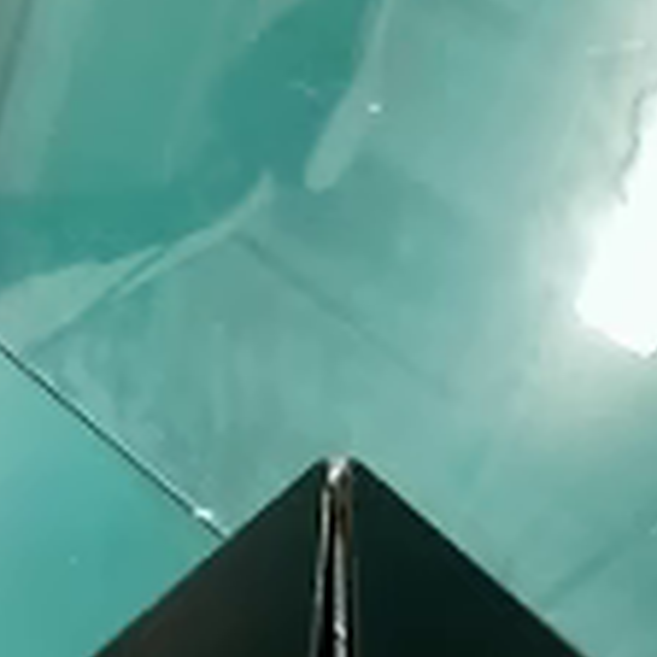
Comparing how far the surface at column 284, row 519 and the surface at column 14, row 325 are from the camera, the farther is the surface at column 14, row 325.
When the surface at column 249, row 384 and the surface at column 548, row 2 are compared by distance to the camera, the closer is the surface at column 548, row 2.
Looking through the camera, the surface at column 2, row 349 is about 24.1 inches away.
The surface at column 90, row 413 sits 23.0 inches from the camera.
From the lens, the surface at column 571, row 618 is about 18.1 inches away.
